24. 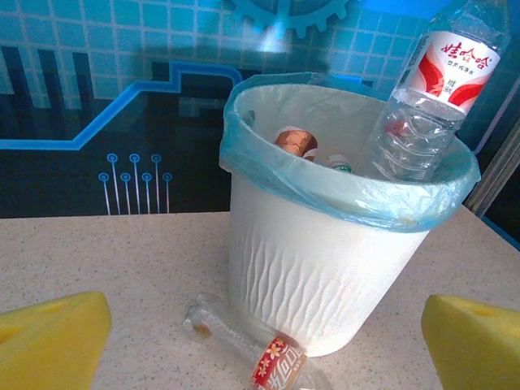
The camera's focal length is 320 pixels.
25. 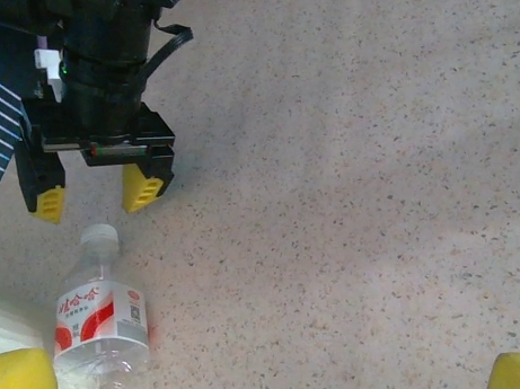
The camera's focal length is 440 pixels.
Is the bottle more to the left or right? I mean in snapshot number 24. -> right
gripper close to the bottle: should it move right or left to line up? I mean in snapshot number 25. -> left
